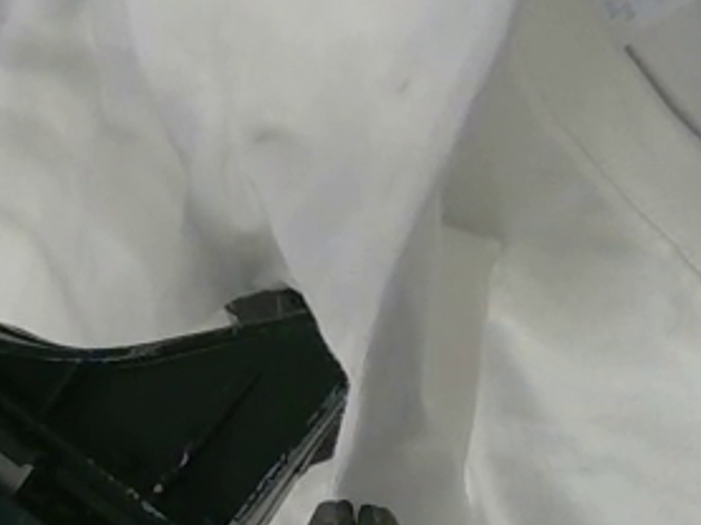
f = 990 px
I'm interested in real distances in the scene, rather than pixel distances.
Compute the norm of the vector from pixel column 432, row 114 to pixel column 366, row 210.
Looks like 36 mm.
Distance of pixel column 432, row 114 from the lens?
Pixel column 432, row 114 sits about 231 mm away.
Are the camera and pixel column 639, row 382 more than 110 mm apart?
yes
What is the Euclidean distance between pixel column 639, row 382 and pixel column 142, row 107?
About 198 mm.
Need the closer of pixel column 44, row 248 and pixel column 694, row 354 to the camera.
Should be pixel column 694, row 354.
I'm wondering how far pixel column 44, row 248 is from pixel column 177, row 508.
Straight line: 215 mm.
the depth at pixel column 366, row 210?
Approximately 258 mm.
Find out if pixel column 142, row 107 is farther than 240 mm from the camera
yes
